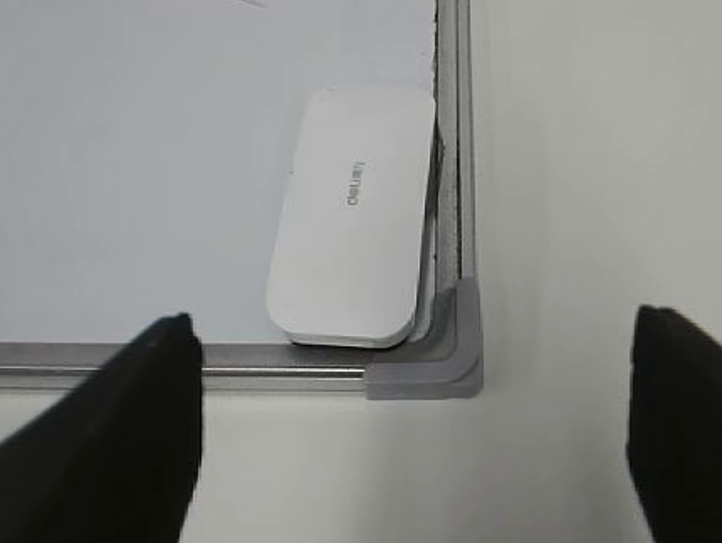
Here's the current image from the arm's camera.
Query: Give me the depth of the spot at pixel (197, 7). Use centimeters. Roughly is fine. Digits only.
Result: 46
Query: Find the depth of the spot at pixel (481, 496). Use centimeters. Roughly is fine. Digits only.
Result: 31
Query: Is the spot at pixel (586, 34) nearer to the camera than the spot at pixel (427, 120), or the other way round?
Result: spot at pixel (427, 120)
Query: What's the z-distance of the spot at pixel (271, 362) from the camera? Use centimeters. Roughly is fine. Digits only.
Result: 34
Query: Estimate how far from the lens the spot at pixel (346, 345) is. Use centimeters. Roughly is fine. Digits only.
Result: 31
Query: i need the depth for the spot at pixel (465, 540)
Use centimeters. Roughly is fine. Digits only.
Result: 31
